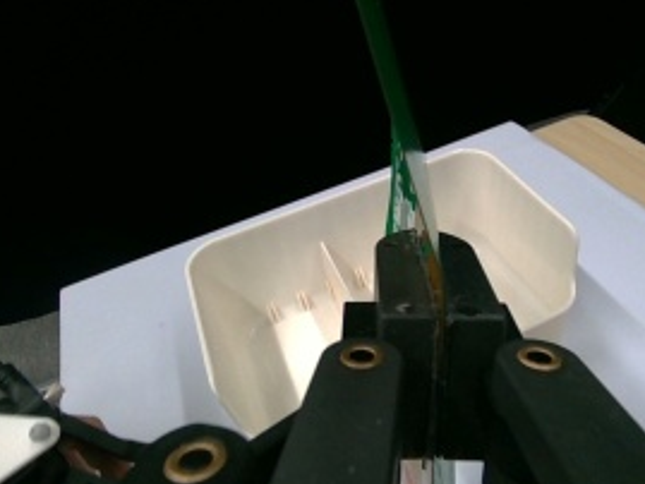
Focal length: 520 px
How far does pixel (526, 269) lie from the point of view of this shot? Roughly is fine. Roughly 0.38 m
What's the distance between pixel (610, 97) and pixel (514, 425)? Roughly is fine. Roughly 1.49 m
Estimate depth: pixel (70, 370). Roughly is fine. Roughly 0.43 m
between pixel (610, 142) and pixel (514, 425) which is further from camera Pixel (610, 142)
